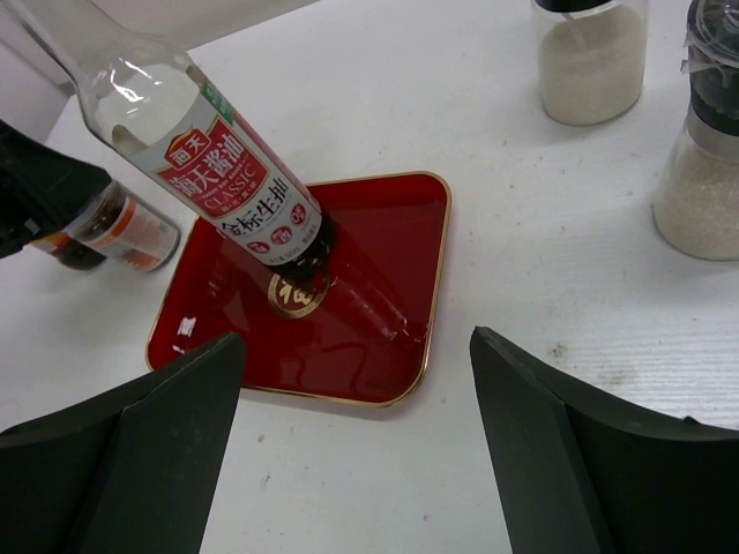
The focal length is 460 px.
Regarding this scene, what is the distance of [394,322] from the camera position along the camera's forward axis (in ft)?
0.989

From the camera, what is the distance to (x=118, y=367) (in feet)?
1.302

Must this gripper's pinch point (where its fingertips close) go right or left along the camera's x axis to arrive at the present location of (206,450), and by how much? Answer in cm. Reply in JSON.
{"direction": "left", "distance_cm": 3.7}

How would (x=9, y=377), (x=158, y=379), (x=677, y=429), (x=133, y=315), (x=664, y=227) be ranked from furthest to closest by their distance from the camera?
(x=9, y=377)
(x=133, y=315)
(x=664, y=227)
(x=158, y=379)
(x=677, y=429)

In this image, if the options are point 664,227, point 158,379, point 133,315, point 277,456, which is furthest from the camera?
point 133,315

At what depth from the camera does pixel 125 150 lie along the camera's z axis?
23.0 centimetres

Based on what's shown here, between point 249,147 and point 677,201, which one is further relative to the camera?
point 249,147

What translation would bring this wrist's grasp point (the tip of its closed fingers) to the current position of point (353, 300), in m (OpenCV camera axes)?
(-0.007, -0.005, 0.173)

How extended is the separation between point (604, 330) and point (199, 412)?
220mm

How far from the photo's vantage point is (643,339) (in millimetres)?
239

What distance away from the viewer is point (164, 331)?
371mm

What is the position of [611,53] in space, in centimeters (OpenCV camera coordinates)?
(13.9, -13.2, 26.0)

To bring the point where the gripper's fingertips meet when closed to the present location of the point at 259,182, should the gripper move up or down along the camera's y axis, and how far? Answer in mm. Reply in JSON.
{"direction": "up", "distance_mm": 78}

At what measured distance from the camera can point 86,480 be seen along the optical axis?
67 millimetres

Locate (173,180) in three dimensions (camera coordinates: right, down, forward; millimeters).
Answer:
(-107, -54, 245)

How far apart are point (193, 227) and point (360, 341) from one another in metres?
0.199

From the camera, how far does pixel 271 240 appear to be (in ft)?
0.986

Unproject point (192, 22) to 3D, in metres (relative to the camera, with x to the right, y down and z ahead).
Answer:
(-0.250, -0.361, 0.627)

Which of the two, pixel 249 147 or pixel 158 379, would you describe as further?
pixel 249 147

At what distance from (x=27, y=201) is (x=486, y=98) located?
33.5 cm

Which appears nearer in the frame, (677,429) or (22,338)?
(677,429)

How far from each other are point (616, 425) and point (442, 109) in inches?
13.55

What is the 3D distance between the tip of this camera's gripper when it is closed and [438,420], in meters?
0.138

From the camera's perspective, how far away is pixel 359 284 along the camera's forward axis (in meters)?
0.326

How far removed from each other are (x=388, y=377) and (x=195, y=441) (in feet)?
0.614

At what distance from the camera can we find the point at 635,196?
274 mm

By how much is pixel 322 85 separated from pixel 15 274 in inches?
17.31
